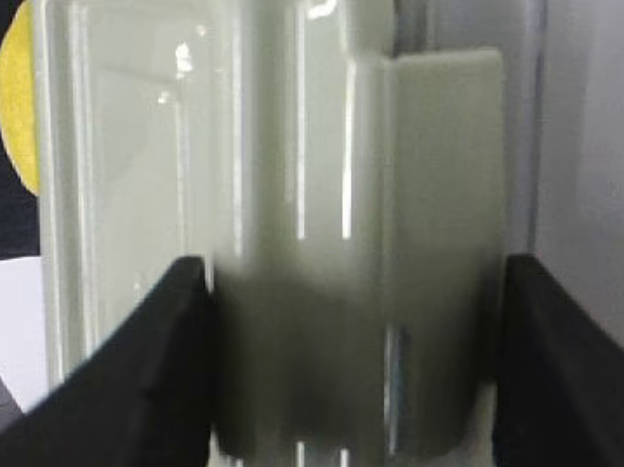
From where the camera stands, is the surface at x=550, y=25 or the surface at x=353, y=153 closer? Use a full sentence. Answer: Comparing the surface at x=550, y=25 with the surface at x=353, y=153, the nearer to the camera is the surface at x=353, y=153.
Tell me the distance from the camera to the surface at x=308, y=132. [centimetres] Tell me briefly. Answer: The camera depth at the surface at x=308, y=132 is 8.9 cm.
What is the Euclidean distance between the surface at x=308, y=132 and the surface at x=46, y=420, in centimetres? Use a full sentence. Answer: The direct distance between the surface at x=308, y=132 and the surface at x=46, y=420 works out to 3.7 cm.
From the camera's point of view, is the surface at x=428, y=453 more than 20 cm away? (yes/no) Answer: No
Please report the distance between the lens and the surface at x=510, y=408. [centimetres] Use a full sentence. Answer: Measured from the camera, the surface at x=510, y=408 is 10.5 cm away.
